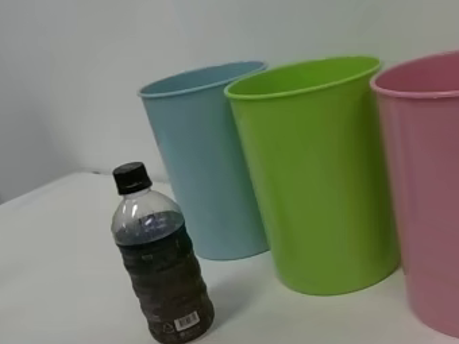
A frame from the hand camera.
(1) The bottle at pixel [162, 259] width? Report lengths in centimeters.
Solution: Around 6.5 cm, I'd say.
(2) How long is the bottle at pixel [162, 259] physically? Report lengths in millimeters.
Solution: Estimated 185 mm.
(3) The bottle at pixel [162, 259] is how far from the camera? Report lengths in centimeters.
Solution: 49.5 cm.
